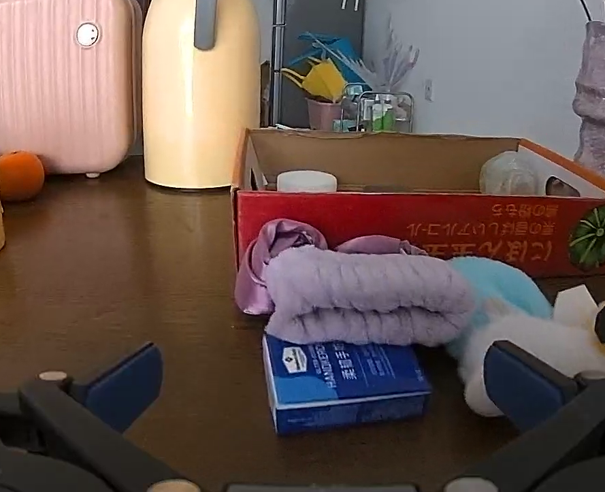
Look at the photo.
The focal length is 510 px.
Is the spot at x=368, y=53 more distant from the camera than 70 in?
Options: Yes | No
Yes
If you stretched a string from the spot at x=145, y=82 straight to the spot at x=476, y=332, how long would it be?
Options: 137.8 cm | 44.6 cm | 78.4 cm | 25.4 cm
44.6 cm
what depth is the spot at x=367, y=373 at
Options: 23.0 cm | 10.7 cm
23.0 cm
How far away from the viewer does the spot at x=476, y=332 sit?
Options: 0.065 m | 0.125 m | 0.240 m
0.240 m
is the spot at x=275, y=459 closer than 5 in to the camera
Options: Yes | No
No
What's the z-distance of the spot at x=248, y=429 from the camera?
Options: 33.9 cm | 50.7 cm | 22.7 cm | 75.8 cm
22.7 cm
